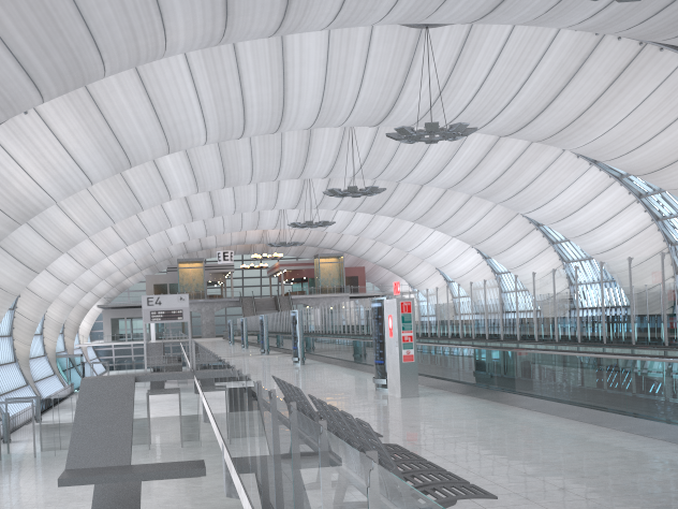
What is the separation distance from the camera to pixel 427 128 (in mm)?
40147

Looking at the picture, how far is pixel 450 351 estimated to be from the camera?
60.5ft

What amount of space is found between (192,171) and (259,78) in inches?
795

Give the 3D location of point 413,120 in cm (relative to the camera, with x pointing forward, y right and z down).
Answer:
(5139, 399, -711)

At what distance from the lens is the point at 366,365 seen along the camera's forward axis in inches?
1027

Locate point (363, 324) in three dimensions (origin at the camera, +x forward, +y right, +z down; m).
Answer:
(34.64, 0.88, 2.57)

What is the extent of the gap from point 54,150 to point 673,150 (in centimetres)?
3126

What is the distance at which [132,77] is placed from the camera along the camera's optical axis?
4173 cm

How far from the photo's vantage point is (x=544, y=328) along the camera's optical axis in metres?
17.7

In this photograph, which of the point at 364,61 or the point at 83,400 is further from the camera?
the point at 364,61

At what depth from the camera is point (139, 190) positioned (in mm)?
63019

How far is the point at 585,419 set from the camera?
12.2 m

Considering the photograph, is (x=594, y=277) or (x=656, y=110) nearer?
(x=594, y=277)

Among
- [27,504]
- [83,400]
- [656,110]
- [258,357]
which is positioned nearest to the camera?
[83,400]

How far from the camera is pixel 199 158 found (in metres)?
62.1

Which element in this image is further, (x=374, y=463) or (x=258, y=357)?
(x=258, y=357)

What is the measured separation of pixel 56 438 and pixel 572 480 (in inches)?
1793

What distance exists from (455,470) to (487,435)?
2575 millimetres

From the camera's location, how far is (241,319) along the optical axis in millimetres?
57689

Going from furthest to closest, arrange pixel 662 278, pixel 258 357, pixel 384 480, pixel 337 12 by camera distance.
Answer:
pixel 258 357
pixel 337 12
pixel 662 278
pixel 384 480

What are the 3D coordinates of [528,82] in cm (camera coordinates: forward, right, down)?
(4682, 920, -833)

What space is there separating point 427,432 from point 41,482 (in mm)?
33134

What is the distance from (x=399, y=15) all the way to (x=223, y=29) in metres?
6.41
